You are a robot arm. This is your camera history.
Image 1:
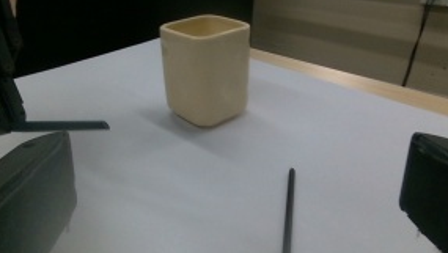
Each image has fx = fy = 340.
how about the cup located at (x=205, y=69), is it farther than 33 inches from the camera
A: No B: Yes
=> A: No
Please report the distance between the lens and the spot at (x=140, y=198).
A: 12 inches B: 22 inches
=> A: 12 inches
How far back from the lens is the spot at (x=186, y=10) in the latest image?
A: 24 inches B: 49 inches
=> B: 49 inches
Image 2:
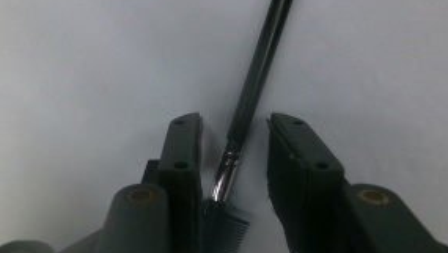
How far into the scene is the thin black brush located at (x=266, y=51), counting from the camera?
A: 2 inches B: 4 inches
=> B: 4 inches
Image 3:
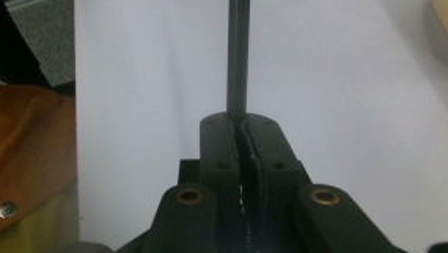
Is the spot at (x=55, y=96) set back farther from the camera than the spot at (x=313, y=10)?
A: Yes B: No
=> A: Yes
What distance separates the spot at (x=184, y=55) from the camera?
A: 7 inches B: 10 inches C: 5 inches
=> B: 10 inches
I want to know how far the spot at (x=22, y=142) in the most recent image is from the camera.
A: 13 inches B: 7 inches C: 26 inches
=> A: 13 inches
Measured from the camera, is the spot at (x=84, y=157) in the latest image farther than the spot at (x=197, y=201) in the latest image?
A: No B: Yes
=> B: Yes
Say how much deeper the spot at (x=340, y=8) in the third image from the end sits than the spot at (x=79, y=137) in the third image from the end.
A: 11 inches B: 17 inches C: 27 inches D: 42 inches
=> D: 42 inches
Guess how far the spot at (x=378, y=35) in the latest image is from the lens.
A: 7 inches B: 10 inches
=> B: 10 inches
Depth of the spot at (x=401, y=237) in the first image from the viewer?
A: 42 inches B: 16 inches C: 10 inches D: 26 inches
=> C: 10 inches
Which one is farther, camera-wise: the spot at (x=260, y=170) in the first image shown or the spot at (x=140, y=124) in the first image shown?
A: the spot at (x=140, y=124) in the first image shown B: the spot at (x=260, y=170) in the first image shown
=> A: the spot at (x=140, y=124) in the first image shown
